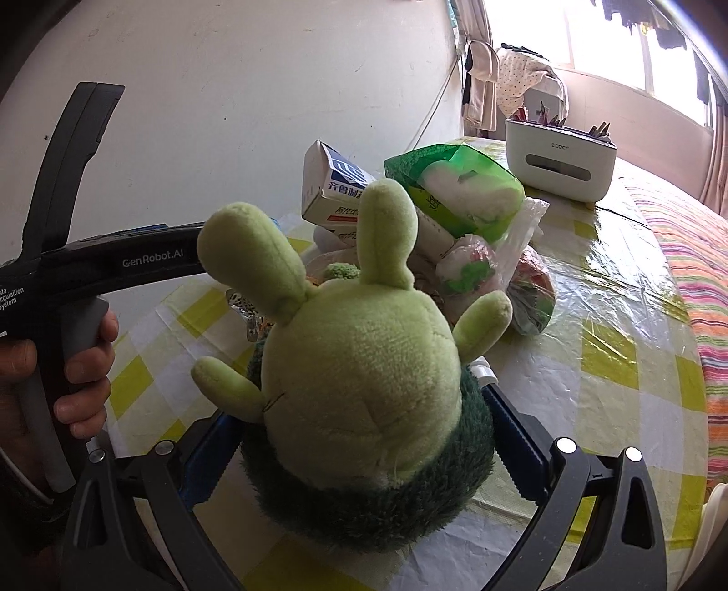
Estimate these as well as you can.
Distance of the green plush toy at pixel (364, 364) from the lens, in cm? Approx. 6.3 cm.
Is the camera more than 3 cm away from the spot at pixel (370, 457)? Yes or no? Yes.
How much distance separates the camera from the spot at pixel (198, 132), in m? Approx. 0.389 m.
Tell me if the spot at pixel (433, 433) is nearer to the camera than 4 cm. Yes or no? No.
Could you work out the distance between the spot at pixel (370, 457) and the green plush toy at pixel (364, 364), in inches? Approx. 1.0 in.
